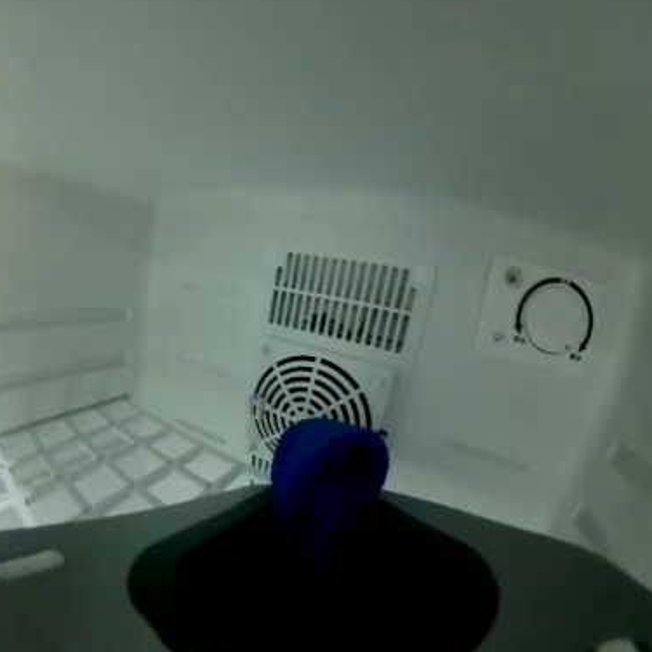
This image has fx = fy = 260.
End to end, the vent located at column 359, row 303 spans about 3.4 inches.
Measured across, the vent located at column 359, row 303 comes to 1.8 inches.
